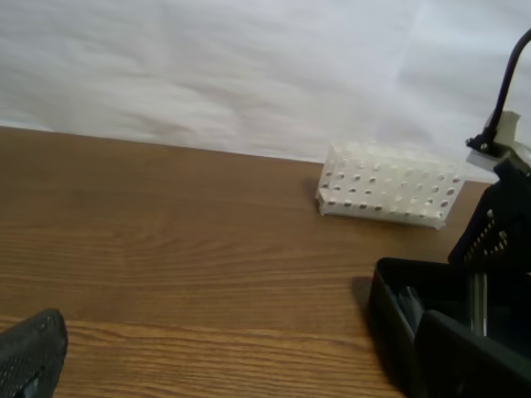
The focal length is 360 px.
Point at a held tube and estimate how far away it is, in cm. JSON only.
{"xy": [476, 301], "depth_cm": 31.4}
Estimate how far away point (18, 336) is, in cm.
8.0
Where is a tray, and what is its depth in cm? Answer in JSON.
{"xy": [395, 304], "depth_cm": 30.6}
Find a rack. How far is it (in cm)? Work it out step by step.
Pixel: (391, 185)
Edges: (321, 175), (458, 193)
Apparent size = √((458 − 321)² + (193 − 175)²) = 138 px
True size ≈ 18.5 cm
Depth = focal length × true size ÷ apparent size = 360 × 18.5 ÷ 138 = 48.3 cm
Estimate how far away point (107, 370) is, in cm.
26.2
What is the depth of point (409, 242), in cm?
47.1
